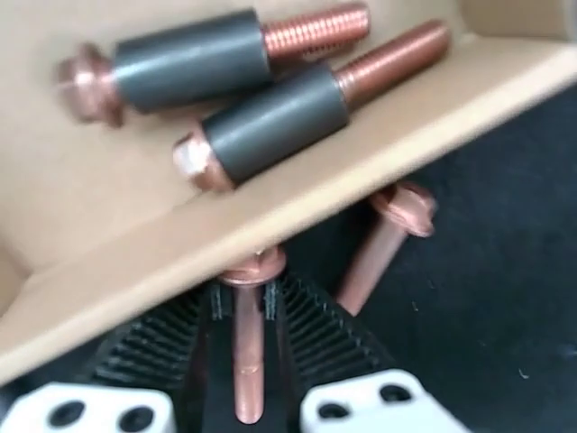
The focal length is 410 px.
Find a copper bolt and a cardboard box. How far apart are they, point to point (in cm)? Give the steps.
Copper bolt: pixel (406, 207), depth ≈ 11.8 cm
Cardboard box: pixel (106, 234), depth ≈ 12.9 cm
Gap across the image ≈ 9.1 cm
Depth gap = 12.9 - 11.8 = 1.1 cm
Distance = sqrt(gap across the image^2 + depth gap^2) = sqrt(9.1^2 + 1.1^2) = 9.2 cm
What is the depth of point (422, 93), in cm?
9.5
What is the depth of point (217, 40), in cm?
9.7
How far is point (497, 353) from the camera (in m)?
0.145
